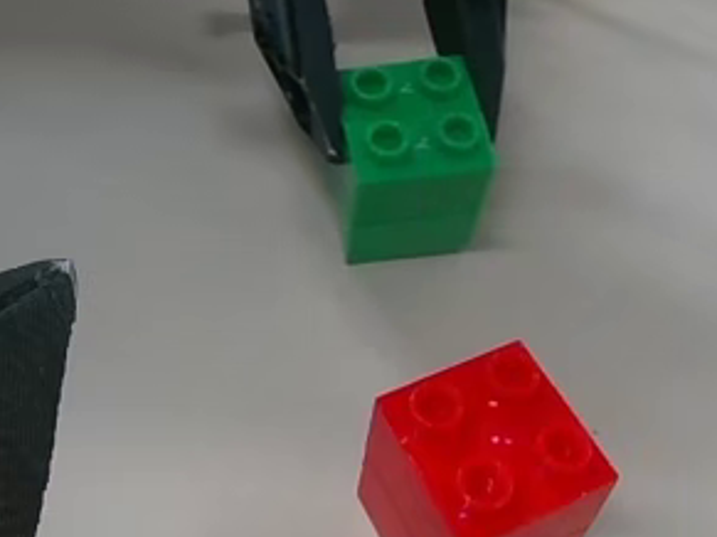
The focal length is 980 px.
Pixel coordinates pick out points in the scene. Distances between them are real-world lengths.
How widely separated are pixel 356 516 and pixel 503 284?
0.071 meters

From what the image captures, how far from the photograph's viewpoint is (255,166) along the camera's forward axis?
26.0 cm

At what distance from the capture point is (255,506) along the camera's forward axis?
203mm

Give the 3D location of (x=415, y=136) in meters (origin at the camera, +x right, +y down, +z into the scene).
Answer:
(0.013, -0.031, 0.226)

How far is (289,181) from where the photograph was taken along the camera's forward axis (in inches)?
10.17

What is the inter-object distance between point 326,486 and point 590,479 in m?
0.058

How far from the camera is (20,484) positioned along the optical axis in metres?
0.084

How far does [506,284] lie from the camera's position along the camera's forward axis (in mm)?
243

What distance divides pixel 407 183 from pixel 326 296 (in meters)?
0.035

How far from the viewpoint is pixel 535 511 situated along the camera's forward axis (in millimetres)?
169

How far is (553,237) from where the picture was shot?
254mm

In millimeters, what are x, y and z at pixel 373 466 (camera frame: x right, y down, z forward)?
(3, 38, 190)

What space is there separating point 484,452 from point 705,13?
0.206 m

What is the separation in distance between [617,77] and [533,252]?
0.077 metres

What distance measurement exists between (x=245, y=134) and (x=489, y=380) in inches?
4.66

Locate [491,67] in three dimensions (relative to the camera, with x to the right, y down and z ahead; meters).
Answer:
(0.034, -0.051, 0.244)

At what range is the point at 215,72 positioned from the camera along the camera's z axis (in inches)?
11.10

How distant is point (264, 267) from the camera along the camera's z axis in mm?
240
